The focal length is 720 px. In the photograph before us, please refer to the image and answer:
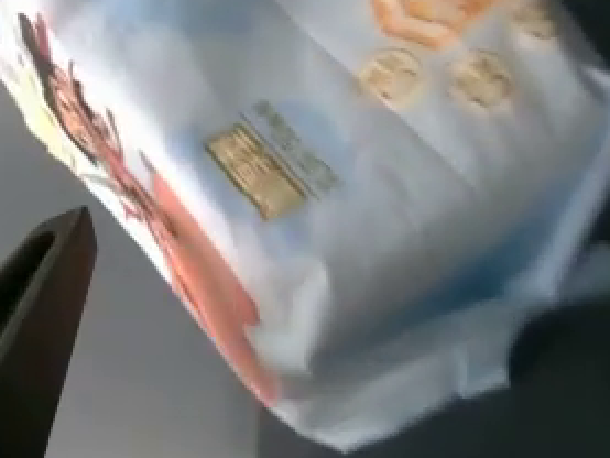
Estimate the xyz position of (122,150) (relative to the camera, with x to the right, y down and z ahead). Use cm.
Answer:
(-3.1, -1.3, 12.4)

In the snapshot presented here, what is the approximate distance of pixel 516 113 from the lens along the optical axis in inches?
4.25

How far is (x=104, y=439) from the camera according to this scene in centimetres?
19.5

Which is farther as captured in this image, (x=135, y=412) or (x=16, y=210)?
(x=16, y=210)

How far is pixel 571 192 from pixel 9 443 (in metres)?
0.086

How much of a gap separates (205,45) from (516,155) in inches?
2.00

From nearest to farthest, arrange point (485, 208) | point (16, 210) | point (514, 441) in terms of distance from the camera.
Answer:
point (485, 208) → point (514, 441) → point (16, 210)

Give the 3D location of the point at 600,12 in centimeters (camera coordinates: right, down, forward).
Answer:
(9.5, -6.9, 23.7)

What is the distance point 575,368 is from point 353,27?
0.120 metres

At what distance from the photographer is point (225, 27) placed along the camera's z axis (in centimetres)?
11.8

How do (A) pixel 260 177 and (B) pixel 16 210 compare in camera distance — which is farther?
(B) pixel 16 210

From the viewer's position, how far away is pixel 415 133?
0.355ft

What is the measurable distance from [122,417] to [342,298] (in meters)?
0.118

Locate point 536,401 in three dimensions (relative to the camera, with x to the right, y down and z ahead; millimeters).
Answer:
(61, 45, 189)

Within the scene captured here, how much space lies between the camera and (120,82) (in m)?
0.117

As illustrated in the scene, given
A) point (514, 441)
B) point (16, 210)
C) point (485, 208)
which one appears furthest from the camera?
point (16, 210)

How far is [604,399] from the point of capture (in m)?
0.188

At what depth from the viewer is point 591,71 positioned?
0.372 ft

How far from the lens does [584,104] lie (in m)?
0.110

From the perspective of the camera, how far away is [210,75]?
0.115m

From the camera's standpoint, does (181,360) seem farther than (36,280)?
Yes

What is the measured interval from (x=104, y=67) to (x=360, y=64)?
0.041 m

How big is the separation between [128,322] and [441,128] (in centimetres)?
12.8
